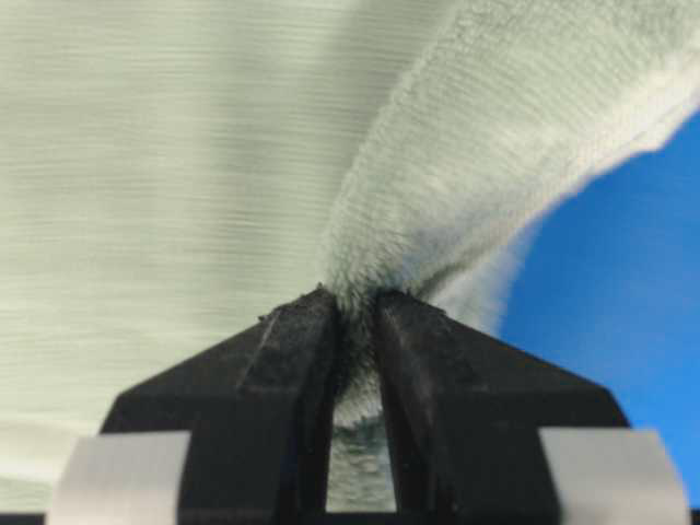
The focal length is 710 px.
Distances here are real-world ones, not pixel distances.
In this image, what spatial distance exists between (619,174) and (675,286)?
1.47 inches

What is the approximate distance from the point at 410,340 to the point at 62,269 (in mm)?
128

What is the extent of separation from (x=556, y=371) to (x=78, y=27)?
6.24 inches

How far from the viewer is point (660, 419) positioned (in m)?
0.216

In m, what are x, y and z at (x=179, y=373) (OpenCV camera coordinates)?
(-0.022, 0.013, 0.093)

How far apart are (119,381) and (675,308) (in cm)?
16.6

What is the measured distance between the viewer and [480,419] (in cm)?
8.2

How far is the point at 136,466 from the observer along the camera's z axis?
7.7 cm

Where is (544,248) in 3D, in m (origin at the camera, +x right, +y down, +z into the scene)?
(0.059, -0.007, 0.212)

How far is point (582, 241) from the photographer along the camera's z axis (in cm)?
21.1

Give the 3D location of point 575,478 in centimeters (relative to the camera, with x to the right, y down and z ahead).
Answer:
(2.5, 2.3, 7.8)

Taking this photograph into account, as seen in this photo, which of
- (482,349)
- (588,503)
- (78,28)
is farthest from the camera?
(78,28)

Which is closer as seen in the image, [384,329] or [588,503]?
[588,503]

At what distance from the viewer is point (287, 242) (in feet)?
0.652

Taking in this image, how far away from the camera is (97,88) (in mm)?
194

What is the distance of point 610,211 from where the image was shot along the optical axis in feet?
0.685

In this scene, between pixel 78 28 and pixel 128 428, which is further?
pixel 78 28

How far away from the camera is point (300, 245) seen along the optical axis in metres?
0.199

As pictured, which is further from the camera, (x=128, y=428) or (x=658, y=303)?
(x=658, y=303)

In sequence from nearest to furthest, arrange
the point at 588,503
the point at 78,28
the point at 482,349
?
the point at 588,503 → the point at 482,349 → the point at 78,28

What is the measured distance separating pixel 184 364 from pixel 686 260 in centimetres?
16.6

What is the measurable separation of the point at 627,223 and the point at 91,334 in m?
0.160

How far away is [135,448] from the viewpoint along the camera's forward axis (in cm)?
7.7
